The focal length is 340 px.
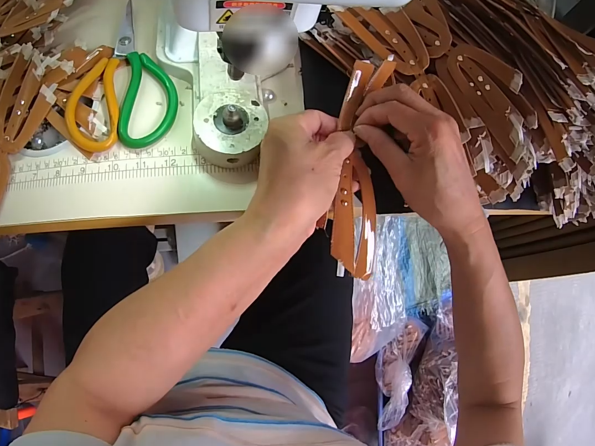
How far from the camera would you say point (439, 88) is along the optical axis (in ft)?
0.913

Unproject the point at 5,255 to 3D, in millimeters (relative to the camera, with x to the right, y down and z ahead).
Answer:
(-966, 98, 830)

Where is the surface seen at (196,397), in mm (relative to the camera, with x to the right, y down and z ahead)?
(-90, 168, 285)

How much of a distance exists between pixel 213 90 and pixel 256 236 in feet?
0.452

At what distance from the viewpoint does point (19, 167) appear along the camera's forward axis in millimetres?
236

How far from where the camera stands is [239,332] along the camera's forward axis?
0.507 m

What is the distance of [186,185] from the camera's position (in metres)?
0.272

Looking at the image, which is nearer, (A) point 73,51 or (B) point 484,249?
(B) point 484,249

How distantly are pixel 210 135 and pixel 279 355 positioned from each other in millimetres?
308

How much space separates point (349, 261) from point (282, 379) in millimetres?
201

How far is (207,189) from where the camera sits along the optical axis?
0.276 metres

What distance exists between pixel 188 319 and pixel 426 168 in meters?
0.191

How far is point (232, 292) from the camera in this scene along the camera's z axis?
0.220 meters

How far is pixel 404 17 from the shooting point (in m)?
0.273

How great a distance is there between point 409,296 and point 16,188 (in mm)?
906

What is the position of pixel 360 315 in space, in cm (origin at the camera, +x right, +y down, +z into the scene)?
(16.6, 22.8, 83.5)

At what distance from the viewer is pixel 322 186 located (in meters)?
0.222

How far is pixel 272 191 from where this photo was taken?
21.8 cm

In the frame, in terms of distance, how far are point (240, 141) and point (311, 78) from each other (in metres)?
0.117
